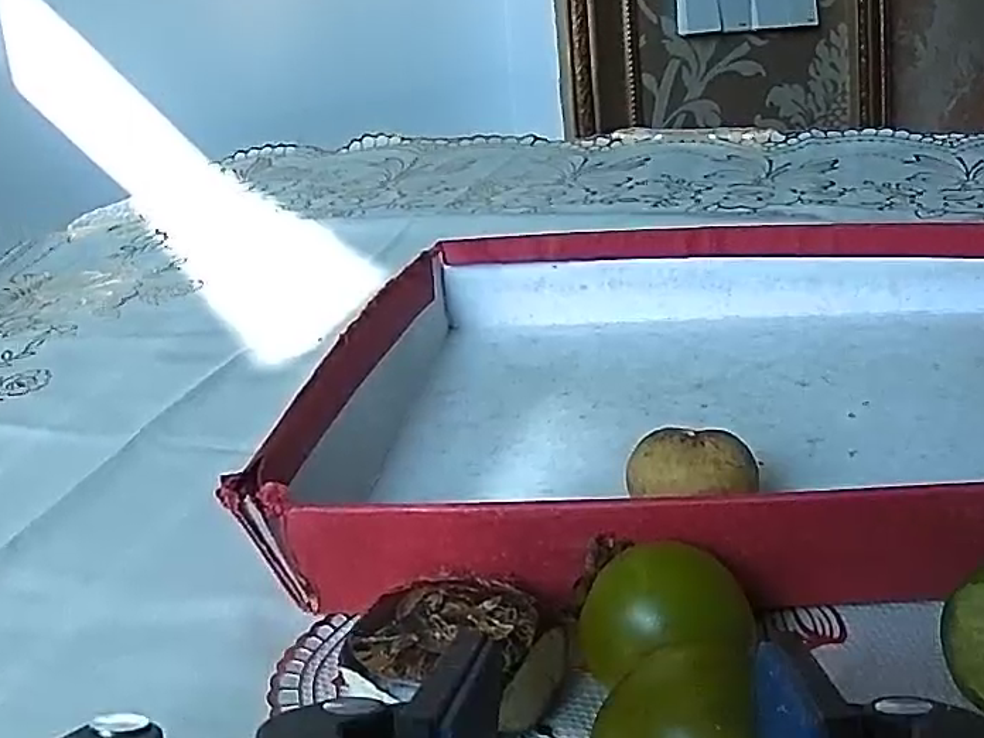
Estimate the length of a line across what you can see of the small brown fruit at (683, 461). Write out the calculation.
Actual size ~ 3.0 cm
Edges: (627, 462), (755, 460)
Size in the image = sqrt((755 - 627)**2 + (462 - 460)**2) = 128 px
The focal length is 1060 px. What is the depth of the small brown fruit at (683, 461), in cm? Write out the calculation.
Depth = focal length * actual size / size in the image = 1060 * 3.0 / 128 = 24.8 cm
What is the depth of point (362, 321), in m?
0.320
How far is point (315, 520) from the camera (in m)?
0.214
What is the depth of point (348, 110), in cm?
92.6
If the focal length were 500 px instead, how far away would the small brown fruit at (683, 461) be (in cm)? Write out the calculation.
Depth = focal length * actual size / size in the image = 500 * 3.0 / 128 = 11.7 cm
